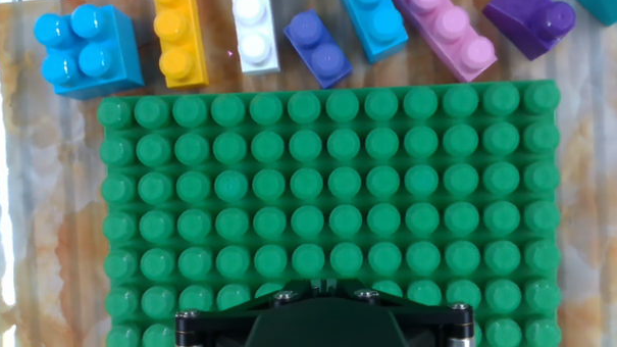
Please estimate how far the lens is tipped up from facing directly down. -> 4°
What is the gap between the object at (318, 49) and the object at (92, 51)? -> 13 centimetres
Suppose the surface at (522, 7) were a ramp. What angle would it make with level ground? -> 28°
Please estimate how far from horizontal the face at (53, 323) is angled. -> 0°
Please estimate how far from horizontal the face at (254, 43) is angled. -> 9°
